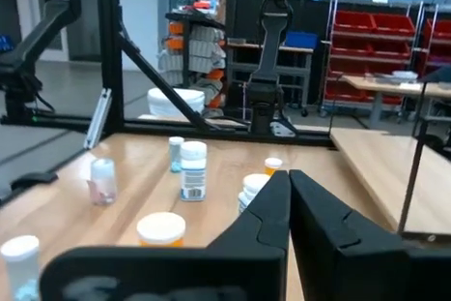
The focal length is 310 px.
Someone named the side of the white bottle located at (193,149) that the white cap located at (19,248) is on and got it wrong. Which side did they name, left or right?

right

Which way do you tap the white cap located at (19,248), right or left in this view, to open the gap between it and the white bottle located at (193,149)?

left

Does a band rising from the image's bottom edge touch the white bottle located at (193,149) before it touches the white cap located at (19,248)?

no

